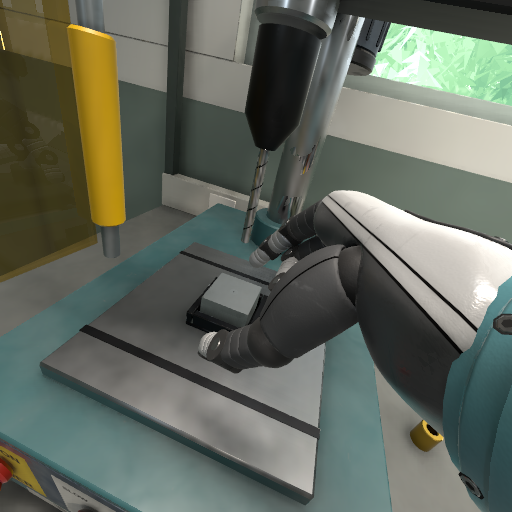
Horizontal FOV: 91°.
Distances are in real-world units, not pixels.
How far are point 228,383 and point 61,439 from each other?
0.117 m

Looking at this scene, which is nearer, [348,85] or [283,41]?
[283,41]

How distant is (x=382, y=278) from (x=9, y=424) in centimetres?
25.0

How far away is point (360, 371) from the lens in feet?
0.886

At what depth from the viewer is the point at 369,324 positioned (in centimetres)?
6.9

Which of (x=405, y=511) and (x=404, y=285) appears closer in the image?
(x=404, y=285)

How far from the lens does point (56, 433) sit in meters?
0.171

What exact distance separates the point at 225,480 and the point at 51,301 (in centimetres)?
38.2

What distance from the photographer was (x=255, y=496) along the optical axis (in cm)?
16.6

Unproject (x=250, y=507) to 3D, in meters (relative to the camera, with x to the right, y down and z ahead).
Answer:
(-0.004, 0.161, 0.161)

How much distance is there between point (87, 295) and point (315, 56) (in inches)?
11.95

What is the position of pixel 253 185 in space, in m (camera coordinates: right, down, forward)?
(-0.002, -0.056, 0.201)

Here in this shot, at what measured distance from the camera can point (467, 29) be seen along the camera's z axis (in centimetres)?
13.8

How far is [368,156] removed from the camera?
0.611m

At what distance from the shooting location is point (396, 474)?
293mm

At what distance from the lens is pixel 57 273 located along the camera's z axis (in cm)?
44.7

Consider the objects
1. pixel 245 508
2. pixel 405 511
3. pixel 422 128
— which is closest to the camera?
pixel 245 508

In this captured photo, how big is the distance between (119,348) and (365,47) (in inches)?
20.26

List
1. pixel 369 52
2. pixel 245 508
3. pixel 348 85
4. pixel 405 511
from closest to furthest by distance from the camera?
pixel 245 508
pixel 405 511
pixel 369 52
pixel 348 85

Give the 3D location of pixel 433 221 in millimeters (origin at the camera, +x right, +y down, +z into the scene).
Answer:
(57, -11, 81)

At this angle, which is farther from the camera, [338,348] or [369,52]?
[369,52]

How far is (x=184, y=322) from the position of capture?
0.840 feet

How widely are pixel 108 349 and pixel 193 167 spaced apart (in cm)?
64.8
